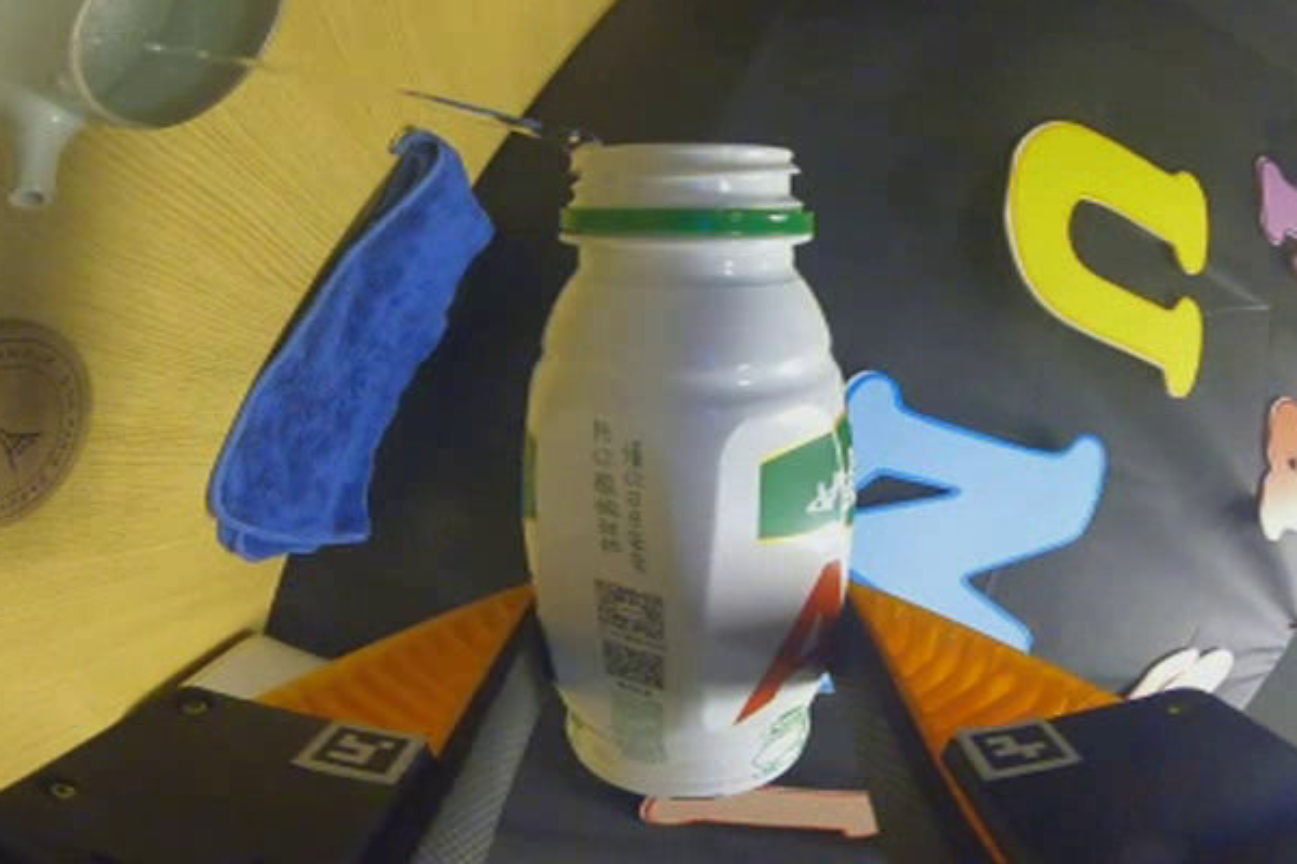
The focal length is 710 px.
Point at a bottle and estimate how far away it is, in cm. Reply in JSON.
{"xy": [685, 395], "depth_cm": 9.6}
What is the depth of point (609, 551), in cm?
10.6
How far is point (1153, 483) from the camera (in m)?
0.555
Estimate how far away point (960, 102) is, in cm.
55.1
